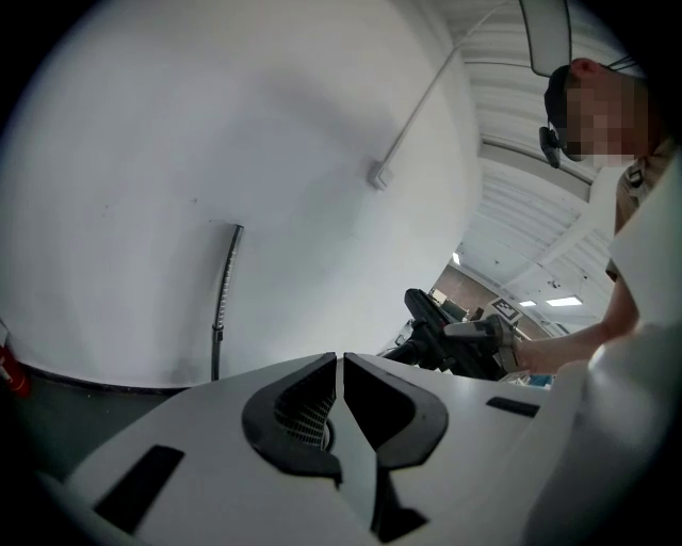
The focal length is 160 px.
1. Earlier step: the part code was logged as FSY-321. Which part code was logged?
FSY-321
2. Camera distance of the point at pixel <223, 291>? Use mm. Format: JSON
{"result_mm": 454}
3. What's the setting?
It is an indoor room with a white wall, a dark floor and a light ceiling with bright lights.
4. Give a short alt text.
Fisheye view past black gripper jaws toward a white wall, with a person in a dark cap at the right.
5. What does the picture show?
A wide-angle gripper camera view shows black jaws on a pale surface, a thin dark upright strip by a white wall, and a person reaching in from the right with a dark device near their hand.
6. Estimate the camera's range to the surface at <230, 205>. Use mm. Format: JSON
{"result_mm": 369}
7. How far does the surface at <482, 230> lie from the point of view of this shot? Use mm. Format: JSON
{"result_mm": 2470}
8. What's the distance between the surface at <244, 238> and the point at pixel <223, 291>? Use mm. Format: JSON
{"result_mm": 190}
